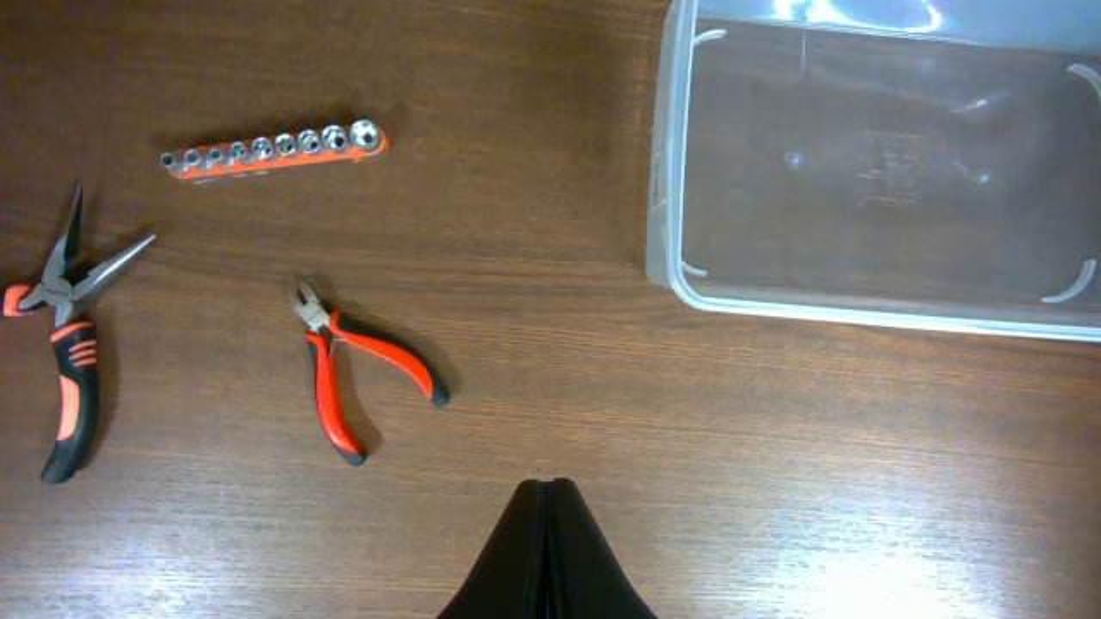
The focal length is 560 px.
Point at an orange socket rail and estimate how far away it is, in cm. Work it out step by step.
Pixel: (353, 143)
Edge pixels: (169, 172), (386, 137)
Span in pixels = √((386 - 169)² + (172 - 137)²) = 220 px
Actual span ≈ 12.2 cm
Distance = focal length × actual span / span in pixels = 560 × 12.2 / 220 = 31.1 cm
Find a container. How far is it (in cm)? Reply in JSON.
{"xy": [878, 179], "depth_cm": 34.0}
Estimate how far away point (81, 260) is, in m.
0.319
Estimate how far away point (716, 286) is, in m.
0.337
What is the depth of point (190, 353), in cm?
32.4
